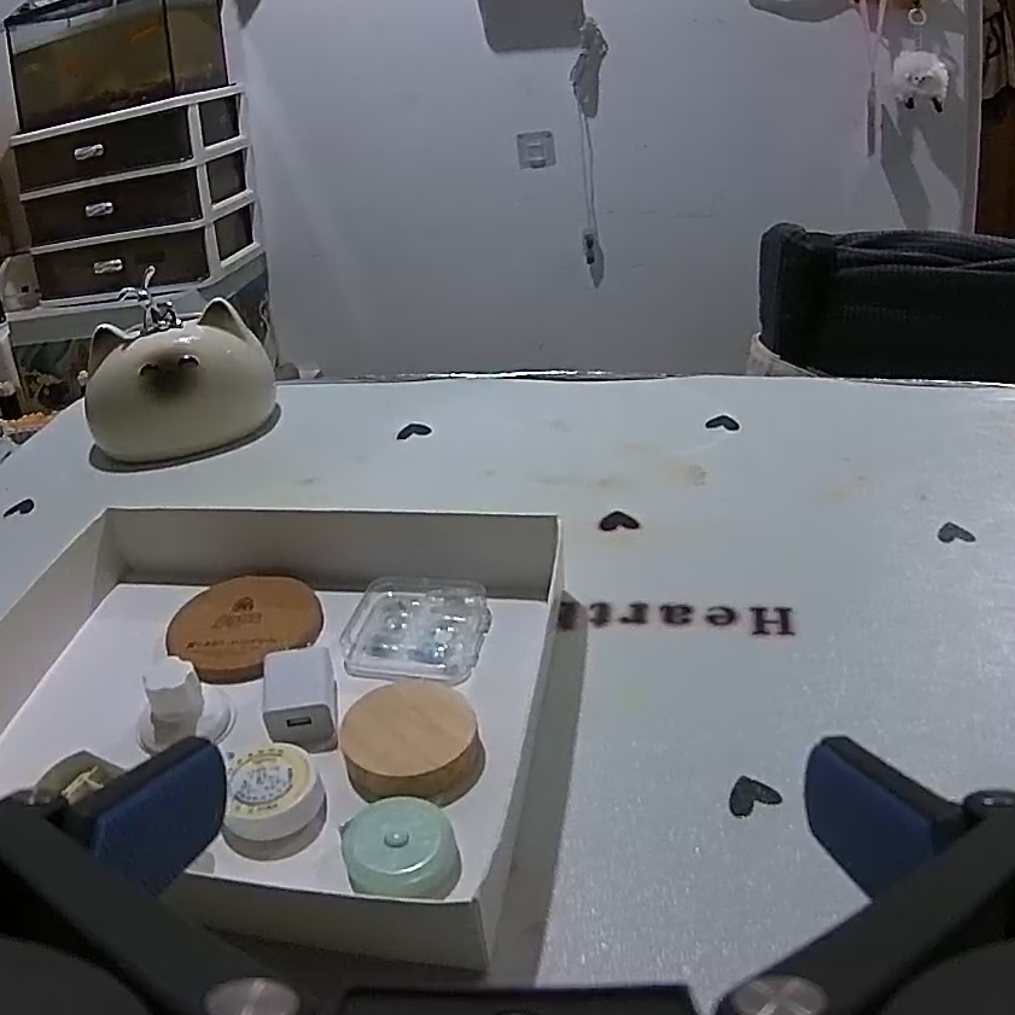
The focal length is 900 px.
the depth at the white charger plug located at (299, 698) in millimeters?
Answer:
437
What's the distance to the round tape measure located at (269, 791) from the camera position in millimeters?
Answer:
390
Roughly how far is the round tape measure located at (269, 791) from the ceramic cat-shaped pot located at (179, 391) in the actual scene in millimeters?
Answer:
435
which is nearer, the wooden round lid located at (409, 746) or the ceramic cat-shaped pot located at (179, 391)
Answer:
wooden round lid
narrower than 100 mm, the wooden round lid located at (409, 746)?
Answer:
yep
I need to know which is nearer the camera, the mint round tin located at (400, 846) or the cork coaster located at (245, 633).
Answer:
mint round tin
